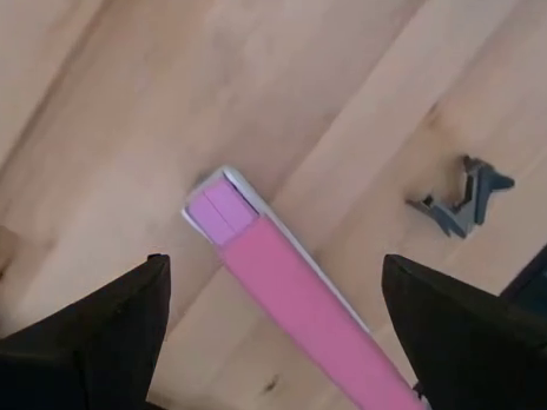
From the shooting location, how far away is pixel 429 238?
0.262 meters

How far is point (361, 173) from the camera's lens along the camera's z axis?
23.5cm

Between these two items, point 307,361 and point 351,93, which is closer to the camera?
point 351,93

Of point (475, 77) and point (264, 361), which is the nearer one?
point (475, 77)

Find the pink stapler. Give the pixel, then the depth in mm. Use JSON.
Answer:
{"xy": [302, 286], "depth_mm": 180}

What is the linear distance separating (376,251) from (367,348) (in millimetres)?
79

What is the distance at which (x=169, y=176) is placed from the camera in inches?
8.24

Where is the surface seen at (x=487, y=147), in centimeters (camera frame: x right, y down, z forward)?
(13.4, -3.6, 24.9)

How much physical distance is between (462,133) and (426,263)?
8.8cm

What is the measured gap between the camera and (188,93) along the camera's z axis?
0.198 m

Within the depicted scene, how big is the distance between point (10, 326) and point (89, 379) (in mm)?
204

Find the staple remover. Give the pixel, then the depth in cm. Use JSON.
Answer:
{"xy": [461, 199], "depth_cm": 25.5}

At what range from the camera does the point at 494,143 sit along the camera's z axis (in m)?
0.249

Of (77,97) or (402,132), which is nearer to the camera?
(77,97)

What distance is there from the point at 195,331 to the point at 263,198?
0.325ft

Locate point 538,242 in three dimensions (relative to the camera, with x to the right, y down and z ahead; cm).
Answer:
(18.8, 2.7, 28.4)

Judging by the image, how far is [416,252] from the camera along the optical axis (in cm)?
26.3

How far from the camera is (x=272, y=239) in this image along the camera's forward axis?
178 millimetres

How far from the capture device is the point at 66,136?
19.0cm
